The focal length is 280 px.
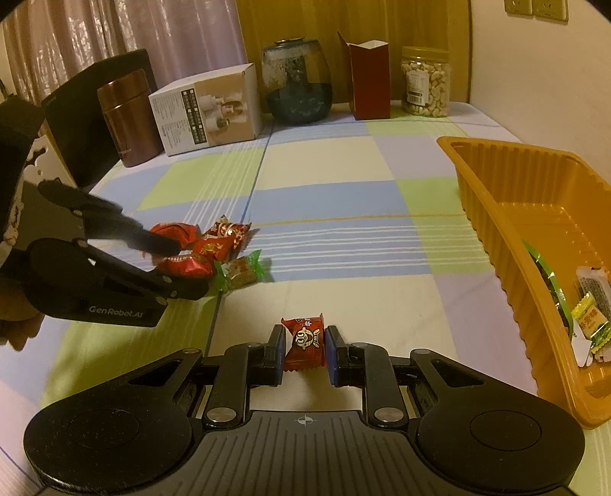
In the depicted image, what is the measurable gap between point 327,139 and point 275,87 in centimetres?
14.5

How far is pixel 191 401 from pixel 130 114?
585 millimetres

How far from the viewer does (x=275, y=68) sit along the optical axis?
41.3 centimetres

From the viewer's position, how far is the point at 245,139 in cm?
47.5

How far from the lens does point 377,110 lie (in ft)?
1.500

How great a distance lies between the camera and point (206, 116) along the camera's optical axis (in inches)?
17.26

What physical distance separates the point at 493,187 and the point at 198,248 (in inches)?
12.34

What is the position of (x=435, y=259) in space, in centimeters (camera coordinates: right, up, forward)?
(11.1, 0.4, 22.4)

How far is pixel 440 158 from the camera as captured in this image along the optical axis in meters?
0.345

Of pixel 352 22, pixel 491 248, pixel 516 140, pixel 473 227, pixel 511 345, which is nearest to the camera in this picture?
pixel 511 345

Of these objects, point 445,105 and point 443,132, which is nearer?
point 443,132

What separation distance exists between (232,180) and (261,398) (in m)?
0.300

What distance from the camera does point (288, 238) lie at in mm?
270

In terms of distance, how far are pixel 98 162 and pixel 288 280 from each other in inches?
34.98

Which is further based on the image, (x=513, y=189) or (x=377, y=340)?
(x=513, y=189)

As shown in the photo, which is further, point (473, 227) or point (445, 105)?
point (445, 105)

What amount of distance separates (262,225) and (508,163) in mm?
276

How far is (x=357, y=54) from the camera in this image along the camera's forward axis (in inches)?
15.02

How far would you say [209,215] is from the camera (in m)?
0.323

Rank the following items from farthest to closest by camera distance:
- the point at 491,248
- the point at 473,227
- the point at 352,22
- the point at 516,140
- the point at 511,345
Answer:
the point at 352,22 → the point at 516,140 → the point at 473,227 → the point at 491,248 → the point at 511,345

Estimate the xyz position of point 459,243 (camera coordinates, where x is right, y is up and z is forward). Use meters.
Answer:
(0.141, 0.019, 0.232)

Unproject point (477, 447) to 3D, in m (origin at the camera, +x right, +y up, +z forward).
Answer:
(0.035, -0.037, 0.041)

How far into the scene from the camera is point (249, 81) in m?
0.422
